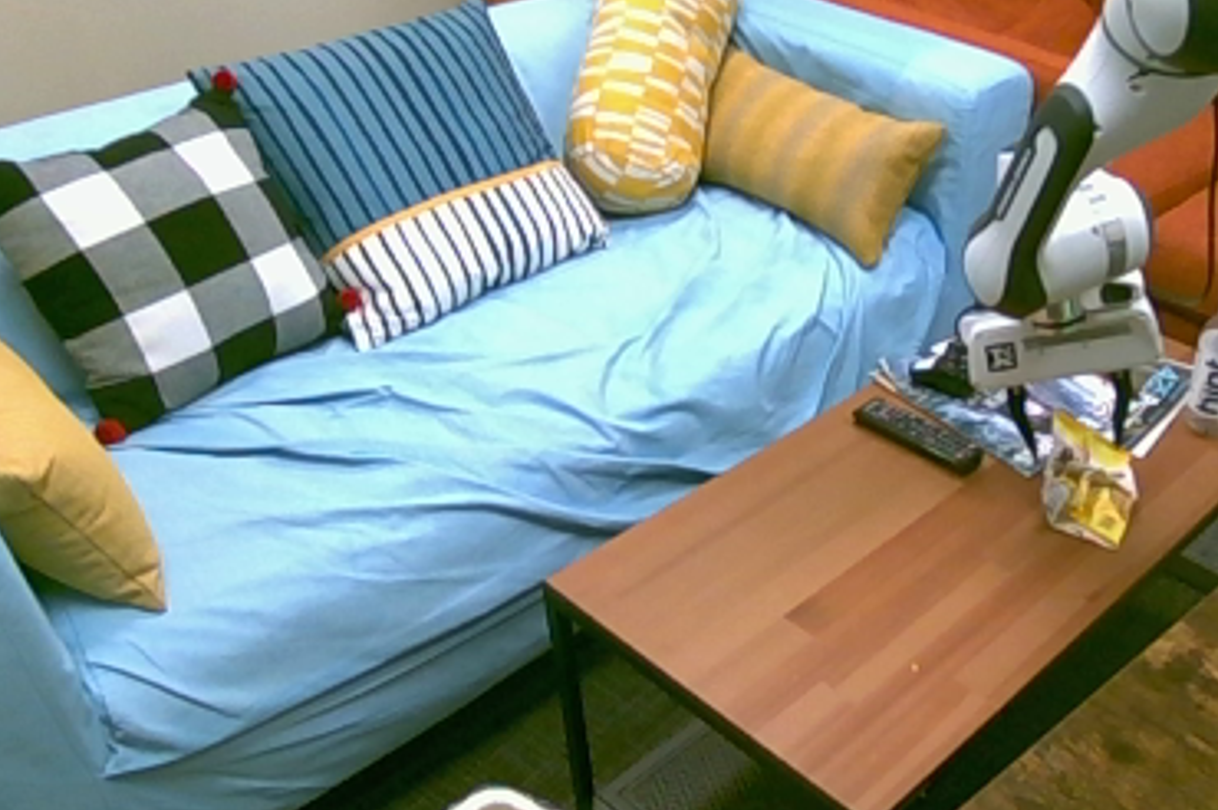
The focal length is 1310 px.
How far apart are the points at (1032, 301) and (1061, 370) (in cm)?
21.0
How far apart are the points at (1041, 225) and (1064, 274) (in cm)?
8.1
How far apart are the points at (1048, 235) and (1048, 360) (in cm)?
25.8
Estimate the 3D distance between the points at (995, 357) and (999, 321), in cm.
3.9
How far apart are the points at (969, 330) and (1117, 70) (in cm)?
39.8
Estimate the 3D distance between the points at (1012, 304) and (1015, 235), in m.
0.069
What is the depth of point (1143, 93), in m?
0.989
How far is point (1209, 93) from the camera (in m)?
0.994
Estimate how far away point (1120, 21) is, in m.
0.971
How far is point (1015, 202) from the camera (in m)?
1.107
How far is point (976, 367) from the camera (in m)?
1.356
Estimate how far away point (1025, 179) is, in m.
1.087
